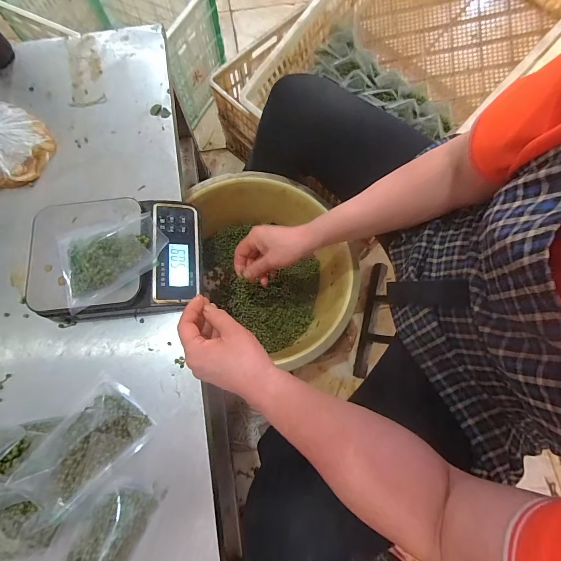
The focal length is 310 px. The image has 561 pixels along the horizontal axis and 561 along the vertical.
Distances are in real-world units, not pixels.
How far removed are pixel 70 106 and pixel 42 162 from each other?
0.368ft

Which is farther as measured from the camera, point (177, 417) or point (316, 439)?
point (177, 417)

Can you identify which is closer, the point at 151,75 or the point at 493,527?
the point at 493,527

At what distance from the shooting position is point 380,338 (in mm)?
823

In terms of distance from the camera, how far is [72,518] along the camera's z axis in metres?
0.345

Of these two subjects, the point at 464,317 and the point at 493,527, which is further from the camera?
the point at 464,317

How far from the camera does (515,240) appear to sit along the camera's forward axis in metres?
0.220

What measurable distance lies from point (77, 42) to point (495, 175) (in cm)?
71.1

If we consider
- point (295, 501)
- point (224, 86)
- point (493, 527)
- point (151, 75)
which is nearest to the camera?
point (493, 527)

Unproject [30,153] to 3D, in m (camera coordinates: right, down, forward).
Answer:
(-0.390, -0.199, 0.487)

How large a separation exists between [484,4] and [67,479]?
1.245 m

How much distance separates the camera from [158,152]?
0.503 meters

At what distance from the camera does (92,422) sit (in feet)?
1.210

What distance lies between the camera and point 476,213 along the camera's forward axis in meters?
0.386

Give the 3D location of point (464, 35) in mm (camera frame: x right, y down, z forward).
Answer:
(463, -619, 786)

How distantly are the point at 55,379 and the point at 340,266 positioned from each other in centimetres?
48.5

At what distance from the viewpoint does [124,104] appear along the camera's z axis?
1.741 ft

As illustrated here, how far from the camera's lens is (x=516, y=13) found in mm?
755

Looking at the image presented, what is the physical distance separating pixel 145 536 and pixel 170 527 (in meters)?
0.026

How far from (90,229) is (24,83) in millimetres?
379

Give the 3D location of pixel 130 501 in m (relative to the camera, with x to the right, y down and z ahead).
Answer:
(-0.174, 0.257, 0.361)

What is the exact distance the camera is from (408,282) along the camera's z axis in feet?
1.363

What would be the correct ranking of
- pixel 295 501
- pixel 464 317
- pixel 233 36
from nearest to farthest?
pixel 464 317 < pixel 295 501 < pixel 233 36
